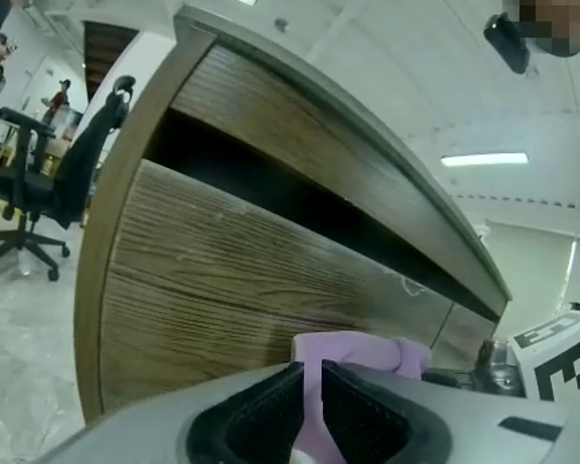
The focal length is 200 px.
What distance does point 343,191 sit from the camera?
5.44 inches

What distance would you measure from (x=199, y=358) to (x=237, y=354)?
26 millimetres

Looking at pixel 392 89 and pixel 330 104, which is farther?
pixel 392 89

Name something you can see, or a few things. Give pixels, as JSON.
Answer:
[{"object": "purple cloth", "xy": [361, 353]}, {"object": "office chair", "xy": [38, 180]}]

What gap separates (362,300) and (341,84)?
127.56 inches

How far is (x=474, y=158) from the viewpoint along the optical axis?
1.990m

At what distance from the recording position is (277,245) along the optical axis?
12.7cm

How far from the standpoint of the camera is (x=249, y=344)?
0.129 metres

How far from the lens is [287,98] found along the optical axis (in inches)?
4.62

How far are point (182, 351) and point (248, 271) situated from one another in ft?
0.232

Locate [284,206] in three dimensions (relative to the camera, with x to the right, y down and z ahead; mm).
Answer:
(-4, -17, 134)

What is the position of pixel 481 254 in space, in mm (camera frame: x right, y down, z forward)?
(284, 25, 230)

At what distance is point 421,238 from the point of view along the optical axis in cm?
17.5

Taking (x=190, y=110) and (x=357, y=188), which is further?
(x=357, y=188)

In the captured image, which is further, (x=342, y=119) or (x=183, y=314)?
(x=342, y=119)

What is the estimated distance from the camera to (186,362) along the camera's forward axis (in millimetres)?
113

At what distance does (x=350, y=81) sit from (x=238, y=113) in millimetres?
3121

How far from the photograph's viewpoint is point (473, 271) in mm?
234
